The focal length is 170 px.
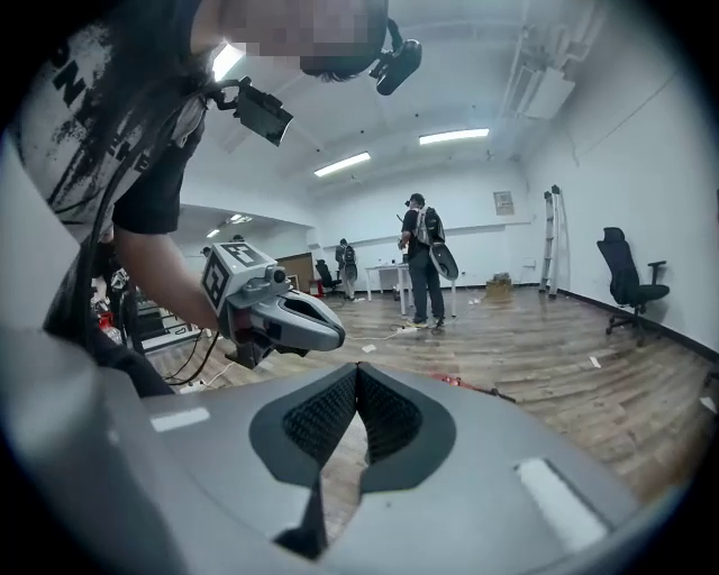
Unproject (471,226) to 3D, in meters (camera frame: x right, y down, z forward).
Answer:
(2.799, -1.389, 3.777)

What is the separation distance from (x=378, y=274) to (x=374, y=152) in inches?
122.01

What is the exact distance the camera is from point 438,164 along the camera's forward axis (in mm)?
3806

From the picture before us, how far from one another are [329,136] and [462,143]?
10.361 feet

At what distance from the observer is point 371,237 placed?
4542mm

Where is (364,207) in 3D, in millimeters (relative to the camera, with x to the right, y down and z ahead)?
(89, -2054, 4510)

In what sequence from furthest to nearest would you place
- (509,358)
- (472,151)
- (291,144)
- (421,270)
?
(472,151) > (291,144) > (421,270) > (509,358)

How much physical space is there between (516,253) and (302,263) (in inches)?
236.03

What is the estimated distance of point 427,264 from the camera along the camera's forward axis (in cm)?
213.2

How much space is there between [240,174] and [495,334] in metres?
5.49

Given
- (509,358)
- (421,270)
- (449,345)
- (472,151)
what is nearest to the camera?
(509,358)

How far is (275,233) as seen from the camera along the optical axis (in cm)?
509.6

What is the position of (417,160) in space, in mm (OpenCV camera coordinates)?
(1460, -3153, 3765)

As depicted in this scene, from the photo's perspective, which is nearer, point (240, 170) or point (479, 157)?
point (240, 170)

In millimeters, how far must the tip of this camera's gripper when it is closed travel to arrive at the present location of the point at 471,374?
1518

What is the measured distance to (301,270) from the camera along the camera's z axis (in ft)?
16.40

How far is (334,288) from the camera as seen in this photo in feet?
15.86

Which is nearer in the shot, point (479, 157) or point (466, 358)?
point (466, 358)

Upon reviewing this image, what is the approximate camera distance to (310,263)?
4.95 m

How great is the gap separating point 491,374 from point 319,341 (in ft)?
5.05

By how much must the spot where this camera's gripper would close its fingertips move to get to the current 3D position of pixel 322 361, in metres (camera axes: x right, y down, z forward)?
(-0.424, 0.851, 1.669)

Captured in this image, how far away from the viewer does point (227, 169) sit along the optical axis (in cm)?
264.5

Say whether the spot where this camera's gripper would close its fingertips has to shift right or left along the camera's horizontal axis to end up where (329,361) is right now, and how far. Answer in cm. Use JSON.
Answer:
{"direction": "left", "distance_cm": 34.2}

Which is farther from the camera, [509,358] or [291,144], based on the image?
[291,144]

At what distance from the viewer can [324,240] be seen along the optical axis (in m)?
4.98

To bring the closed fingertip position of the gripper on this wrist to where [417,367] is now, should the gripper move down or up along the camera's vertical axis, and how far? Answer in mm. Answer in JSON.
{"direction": "down", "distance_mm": 737}

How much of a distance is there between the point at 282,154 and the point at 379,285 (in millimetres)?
4015
